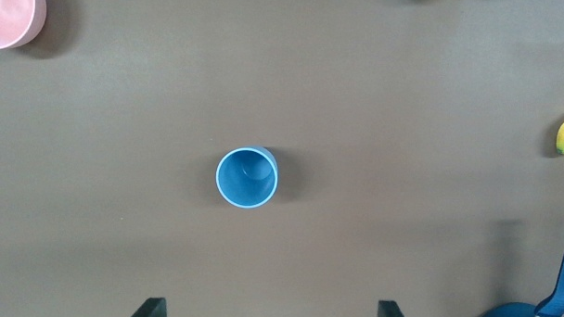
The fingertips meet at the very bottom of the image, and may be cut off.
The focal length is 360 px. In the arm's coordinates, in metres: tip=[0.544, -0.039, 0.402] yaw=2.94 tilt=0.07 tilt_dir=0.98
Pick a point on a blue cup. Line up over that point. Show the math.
Blue cup: pixel (248, 170)
Spot straight below the gripper: (296, 170)
Offset right in the picture ≈ -0.074 m
Offset up in the picture ≈ 0.003 m
Picture right, in the arm's axes = (cos(yaw), sin(yaw)) = (cos(2.94), sin(2.94)) = (-0.980, 0.200)
Picture up, in the arm's axes = (-sin(yaw), cos(yaw)) = (-0.200, -0.980)
Move = offset right · picture right + offset up · picture up = -0.074 · (-0.980, 0.200) + 0.003 · (-0.200, -0.980) = (0.072, -0.018) m
Target = tip + move = (0.544, -0.039) + (0.072, -0.018) = (0.616, -0.057) m
Length of the move = √(0.072² + (-0.018)²) = 0.074 m
Already lined up (within 0.02 m)? 0.074 ≥ 0.02, so no
